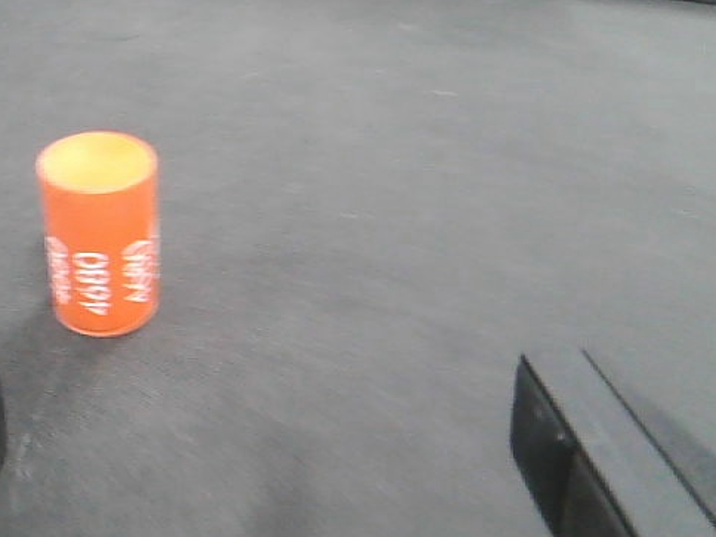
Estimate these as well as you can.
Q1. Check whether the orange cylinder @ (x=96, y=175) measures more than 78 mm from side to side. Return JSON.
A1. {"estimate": false}

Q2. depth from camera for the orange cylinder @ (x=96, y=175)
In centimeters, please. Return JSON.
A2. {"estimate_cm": 27.8}

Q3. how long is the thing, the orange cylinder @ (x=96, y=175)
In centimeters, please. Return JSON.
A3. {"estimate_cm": 8.5}

